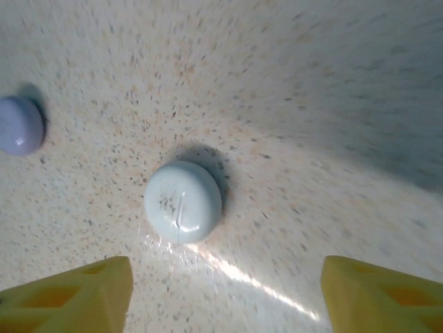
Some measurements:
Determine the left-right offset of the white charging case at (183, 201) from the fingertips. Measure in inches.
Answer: 0.9 inches left
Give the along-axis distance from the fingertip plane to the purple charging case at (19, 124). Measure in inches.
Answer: 5.2 inches
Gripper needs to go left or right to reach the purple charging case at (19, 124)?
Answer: left
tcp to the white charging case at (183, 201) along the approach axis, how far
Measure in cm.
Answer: 5.8 centimetres
